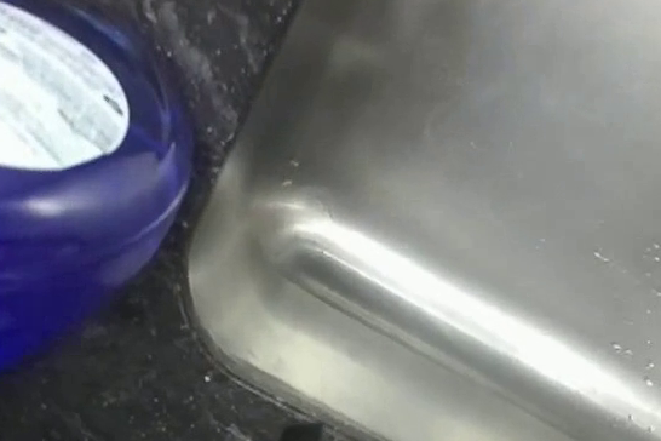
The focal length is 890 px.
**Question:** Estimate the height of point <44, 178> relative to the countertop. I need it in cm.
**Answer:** 12 centimeters.

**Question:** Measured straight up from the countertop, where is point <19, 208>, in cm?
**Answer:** 13 centimeters.

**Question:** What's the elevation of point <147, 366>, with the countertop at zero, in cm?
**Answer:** 0 centimeters.

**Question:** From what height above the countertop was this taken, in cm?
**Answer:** 29 centimeters.

